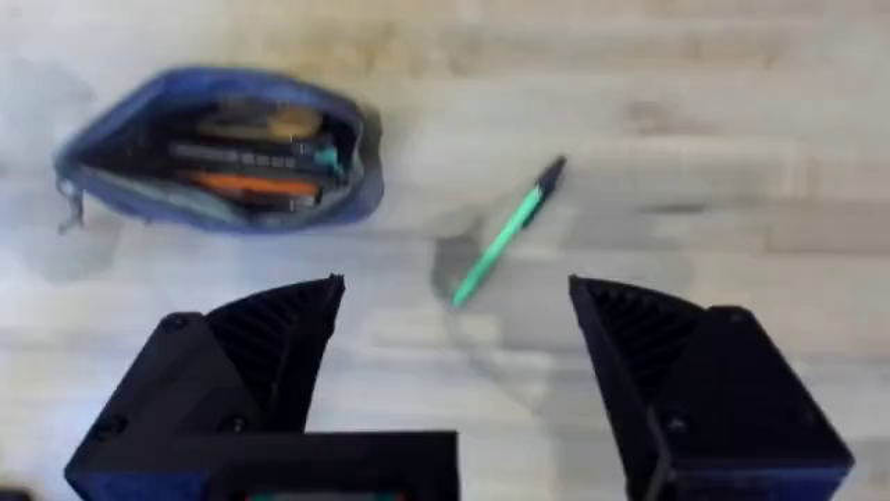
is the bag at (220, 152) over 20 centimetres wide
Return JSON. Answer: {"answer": false}
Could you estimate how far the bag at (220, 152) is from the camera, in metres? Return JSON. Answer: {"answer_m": 0.395}
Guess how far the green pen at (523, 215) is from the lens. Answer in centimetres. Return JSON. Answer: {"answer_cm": 39.7}
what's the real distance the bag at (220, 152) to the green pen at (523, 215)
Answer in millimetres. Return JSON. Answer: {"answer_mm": 241}
